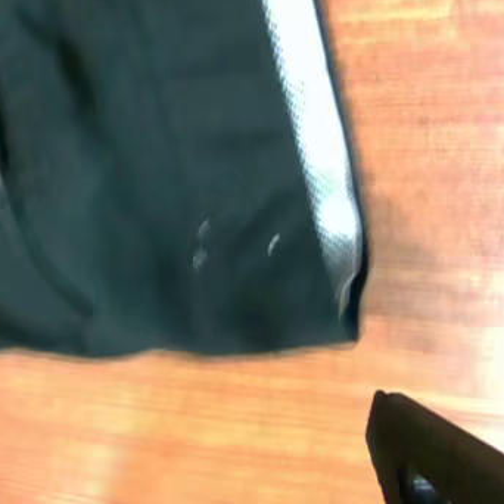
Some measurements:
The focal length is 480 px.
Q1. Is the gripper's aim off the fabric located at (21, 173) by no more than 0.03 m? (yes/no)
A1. No

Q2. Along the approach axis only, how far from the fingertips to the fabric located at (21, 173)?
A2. 0.10 m

